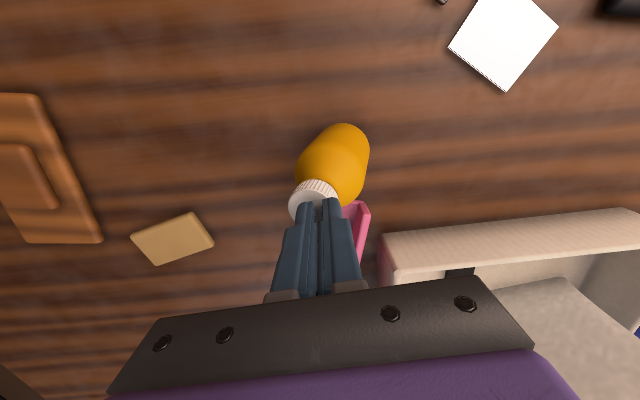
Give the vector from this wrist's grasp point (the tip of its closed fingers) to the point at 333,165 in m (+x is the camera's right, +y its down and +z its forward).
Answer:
(0.009, -0.039, 0.023)

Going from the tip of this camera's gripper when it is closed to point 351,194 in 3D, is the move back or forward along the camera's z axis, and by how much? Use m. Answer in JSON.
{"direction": "forward", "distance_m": 0.037}

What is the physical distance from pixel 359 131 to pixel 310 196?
129mm

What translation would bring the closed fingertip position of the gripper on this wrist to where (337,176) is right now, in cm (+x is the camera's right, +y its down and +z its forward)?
(1.2, -3.0, 2.1)

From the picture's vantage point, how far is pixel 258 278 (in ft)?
1.202

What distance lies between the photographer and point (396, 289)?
2.43 inches

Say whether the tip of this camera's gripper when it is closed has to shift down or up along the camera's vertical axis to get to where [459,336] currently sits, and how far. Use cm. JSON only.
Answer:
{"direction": "down", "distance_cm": 1.7}

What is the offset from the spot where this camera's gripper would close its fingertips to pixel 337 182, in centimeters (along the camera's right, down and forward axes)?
(1.2, -2.5, 2.0)

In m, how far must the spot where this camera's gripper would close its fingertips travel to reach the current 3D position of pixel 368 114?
0.166

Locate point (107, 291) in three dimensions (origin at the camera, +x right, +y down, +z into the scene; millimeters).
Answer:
(-345, 149, 368)

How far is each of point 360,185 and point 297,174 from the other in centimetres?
5.5

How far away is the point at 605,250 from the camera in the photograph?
0.854 feet

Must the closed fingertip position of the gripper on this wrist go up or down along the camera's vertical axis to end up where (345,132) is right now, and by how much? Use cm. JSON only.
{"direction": "up", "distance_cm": 7.7}

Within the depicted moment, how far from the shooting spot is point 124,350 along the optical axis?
434mm

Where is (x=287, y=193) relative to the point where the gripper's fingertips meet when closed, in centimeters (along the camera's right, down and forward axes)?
(-4.5, -2.1, 15.0)

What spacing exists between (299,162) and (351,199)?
0.055 meters

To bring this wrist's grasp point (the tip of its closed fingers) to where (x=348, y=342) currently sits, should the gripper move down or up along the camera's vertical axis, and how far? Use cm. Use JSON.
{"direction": "down", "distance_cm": 2.1}

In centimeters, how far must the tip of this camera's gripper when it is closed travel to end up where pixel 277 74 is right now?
17.8

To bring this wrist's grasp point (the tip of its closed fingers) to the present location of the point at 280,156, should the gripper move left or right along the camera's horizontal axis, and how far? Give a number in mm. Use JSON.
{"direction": "left", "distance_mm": 50}

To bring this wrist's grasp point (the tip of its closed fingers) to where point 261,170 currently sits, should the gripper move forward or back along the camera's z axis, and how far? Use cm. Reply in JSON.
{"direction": "forward", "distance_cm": 13.5}
